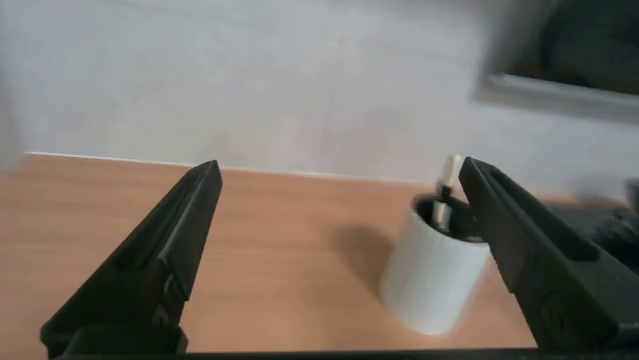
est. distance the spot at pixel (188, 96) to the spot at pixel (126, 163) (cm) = 26
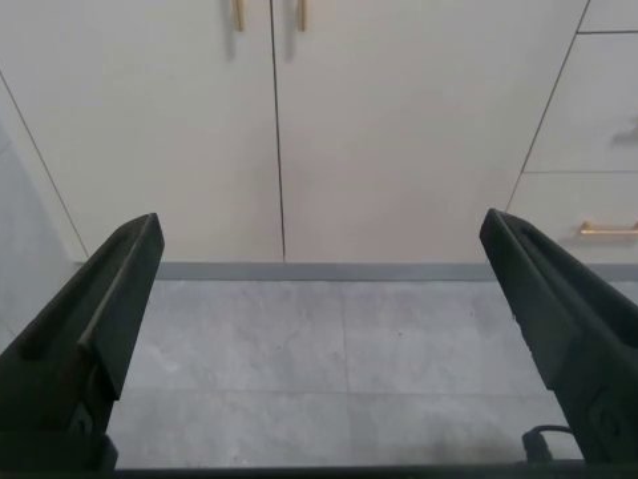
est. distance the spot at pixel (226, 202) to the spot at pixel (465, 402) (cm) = 58
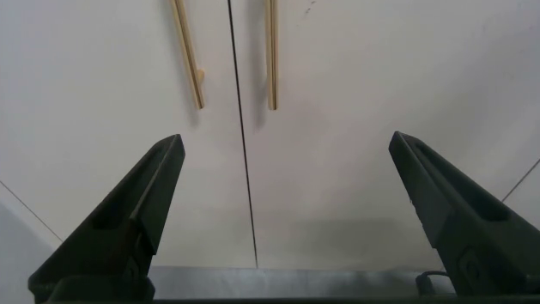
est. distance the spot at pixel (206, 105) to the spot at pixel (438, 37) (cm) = 27
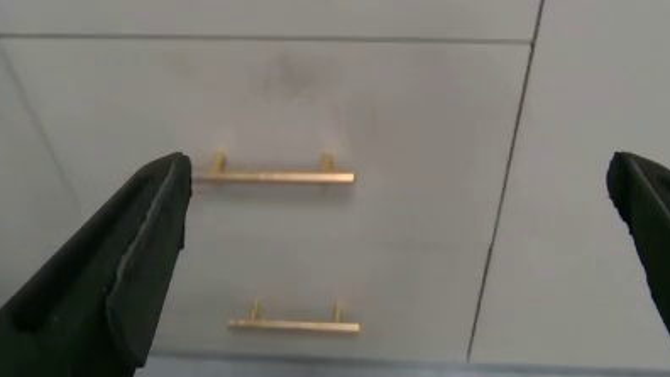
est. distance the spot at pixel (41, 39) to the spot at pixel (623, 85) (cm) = 45
